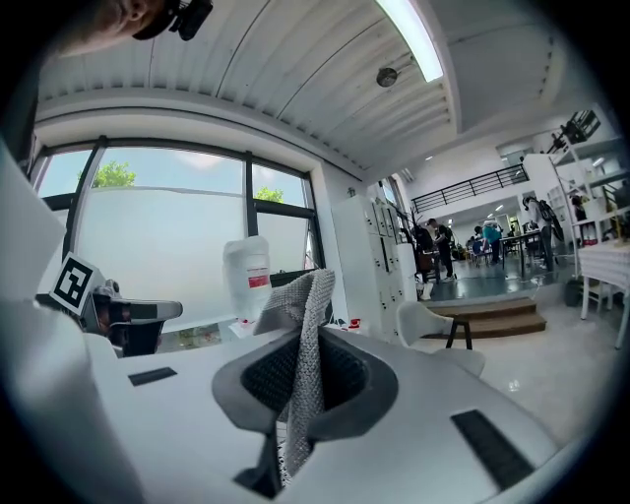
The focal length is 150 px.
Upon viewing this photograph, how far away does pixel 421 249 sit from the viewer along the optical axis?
241.9 cm

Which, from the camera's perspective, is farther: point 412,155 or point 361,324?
point 412,155

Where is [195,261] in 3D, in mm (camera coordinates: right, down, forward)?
(-992, 55, 1088)

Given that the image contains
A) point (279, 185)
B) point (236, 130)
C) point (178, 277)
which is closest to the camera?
point (178, 277)

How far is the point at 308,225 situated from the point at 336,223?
0.435 meters

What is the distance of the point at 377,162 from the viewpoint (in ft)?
7.898

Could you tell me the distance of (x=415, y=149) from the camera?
1829mm

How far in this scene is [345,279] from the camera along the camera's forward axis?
5.581 feet

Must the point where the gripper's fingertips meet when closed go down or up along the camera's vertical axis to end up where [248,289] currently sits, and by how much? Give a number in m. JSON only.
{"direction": "down", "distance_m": 0.131}

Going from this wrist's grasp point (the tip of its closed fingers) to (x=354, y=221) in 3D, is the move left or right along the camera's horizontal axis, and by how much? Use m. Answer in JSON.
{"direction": "right", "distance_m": 0.482}

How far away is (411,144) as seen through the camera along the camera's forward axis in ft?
6.073

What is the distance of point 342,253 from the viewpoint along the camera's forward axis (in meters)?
1.727

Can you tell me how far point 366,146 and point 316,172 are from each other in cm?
98.7

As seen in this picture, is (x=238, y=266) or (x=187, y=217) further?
(x=187, y=217)

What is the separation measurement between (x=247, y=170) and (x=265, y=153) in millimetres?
359

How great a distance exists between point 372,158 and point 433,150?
41.25 inches

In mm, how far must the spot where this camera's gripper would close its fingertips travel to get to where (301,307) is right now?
13

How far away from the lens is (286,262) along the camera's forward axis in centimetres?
174.5

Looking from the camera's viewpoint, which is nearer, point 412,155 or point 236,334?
point 236,334

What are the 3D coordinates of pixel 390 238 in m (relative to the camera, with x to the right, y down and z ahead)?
(1.052, -0.216, 1.848)

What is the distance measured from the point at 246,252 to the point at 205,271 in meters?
0.712

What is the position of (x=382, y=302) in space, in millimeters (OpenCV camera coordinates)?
(741, 500, 1432)

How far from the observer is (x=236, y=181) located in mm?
1429

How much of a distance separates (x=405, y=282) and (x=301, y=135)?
2.457 m

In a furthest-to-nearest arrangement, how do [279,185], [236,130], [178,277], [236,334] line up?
[279,185] → [236,130] → [178,277] → [236,334]

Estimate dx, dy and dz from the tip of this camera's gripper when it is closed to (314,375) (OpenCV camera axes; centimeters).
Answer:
(0.9, 2.4, -2.7)

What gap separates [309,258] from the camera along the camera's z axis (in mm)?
2034
